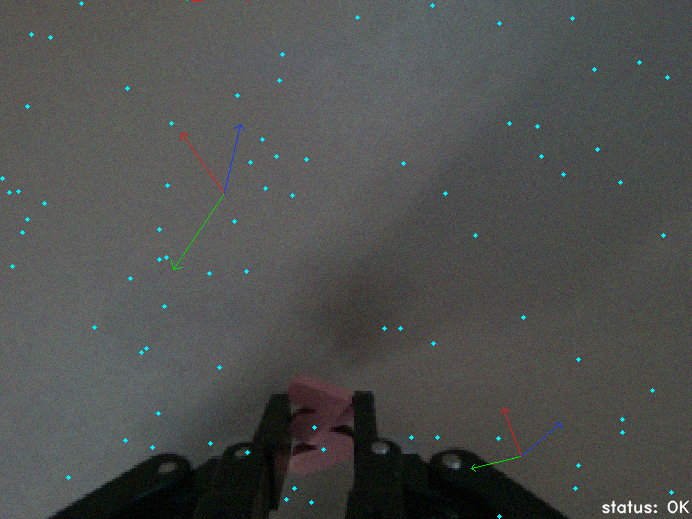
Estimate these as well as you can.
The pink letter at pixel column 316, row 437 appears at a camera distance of 15 centimetres.
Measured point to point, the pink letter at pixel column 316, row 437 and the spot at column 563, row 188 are 16 centimetres apart.
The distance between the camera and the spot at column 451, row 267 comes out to 20 centimetres.
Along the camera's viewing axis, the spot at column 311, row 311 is 20 centimetres out.
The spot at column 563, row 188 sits 20 centimetres from the camera.
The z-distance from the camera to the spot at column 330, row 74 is 19 centimetres.
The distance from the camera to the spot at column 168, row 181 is 19 centimetres.
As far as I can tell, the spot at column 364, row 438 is 12 centimetres from the camera.
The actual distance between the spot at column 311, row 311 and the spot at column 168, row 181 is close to 9 centimetres.
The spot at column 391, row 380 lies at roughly 21 centimetres from the camera.
